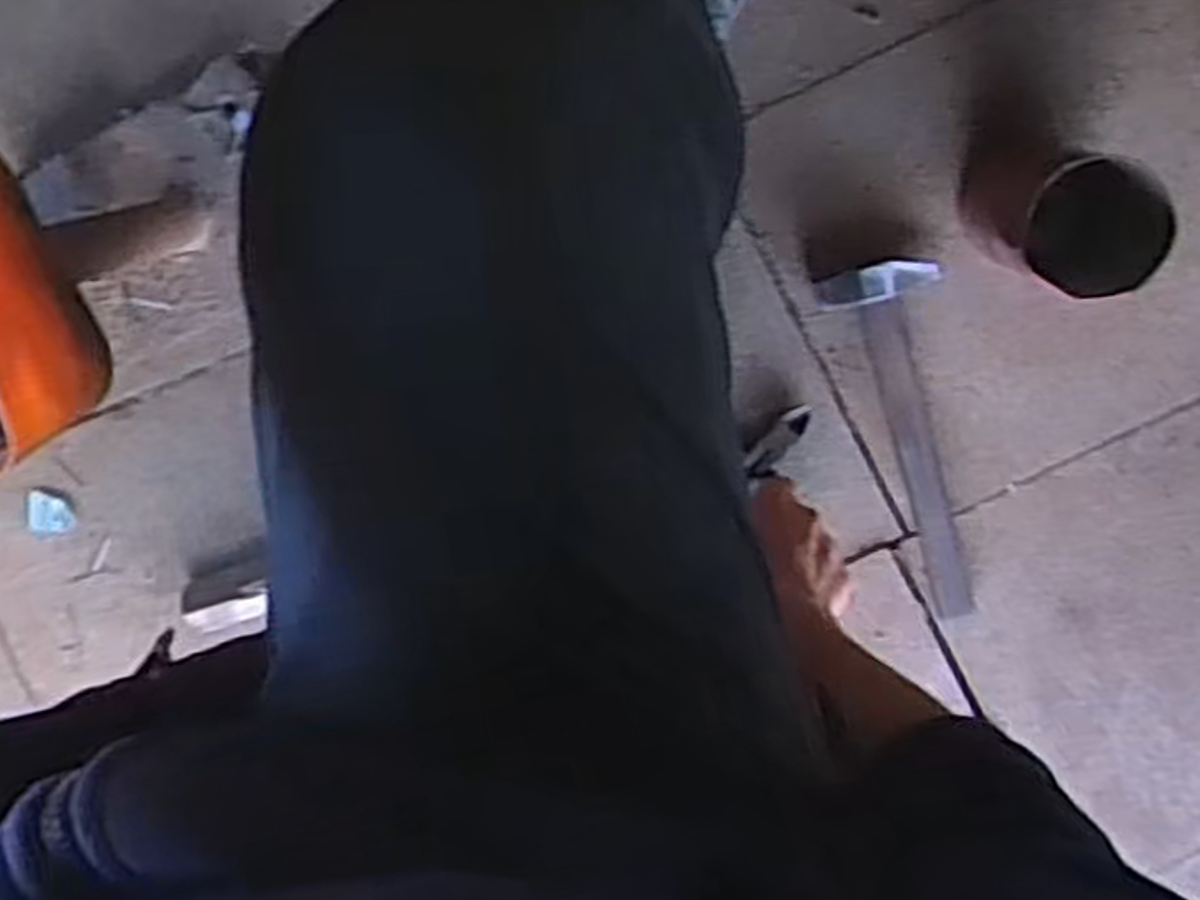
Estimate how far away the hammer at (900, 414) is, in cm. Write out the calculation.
Edges: (846, 272), (970, 614)
Real span across the view ≈ 24.5 cm
Span in the image = √((970 - 846)² + (614 - 272)²) = 364 px
Focal length ≈ 1260 px
Distance from the camera = focal length · real span / span in the image = 1260 · 24.5 / 364 = 84.8 cm
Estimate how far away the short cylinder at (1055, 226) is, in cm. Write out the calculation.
Edges: (958, 213), (1177, 215)
Real span across the view ≈ 13.2 cm
Span in the image = √((1177 - 958)² + (215 - 213)²) = 219 px
Distance from the camera = focal length · real span / span in the image = 1260 · 13.2 / 219 = 75.9 cm
